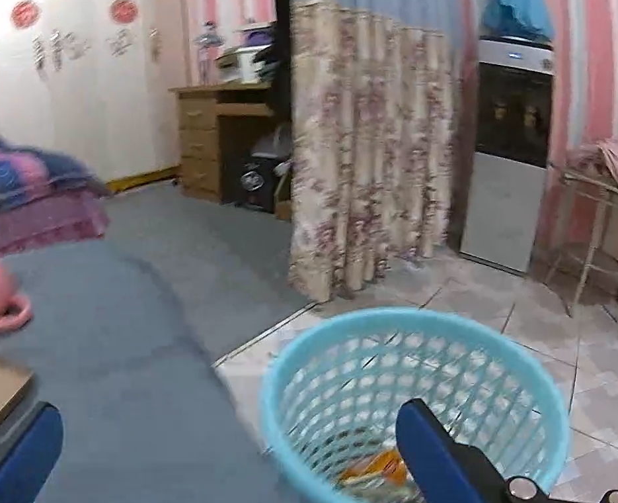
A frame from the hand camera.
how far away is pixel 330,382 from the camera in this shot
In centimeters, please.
38.7 centimeters
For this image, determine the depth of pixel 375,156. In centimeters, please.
128.1 centimeters
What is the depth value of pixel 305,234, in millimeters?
1239 millimeters
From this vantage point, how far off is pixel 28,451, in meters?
0.072 meters
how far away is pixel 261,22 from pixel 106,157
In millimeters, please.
1442 millimeters
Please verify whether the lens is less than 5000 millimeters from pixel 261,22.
Yes
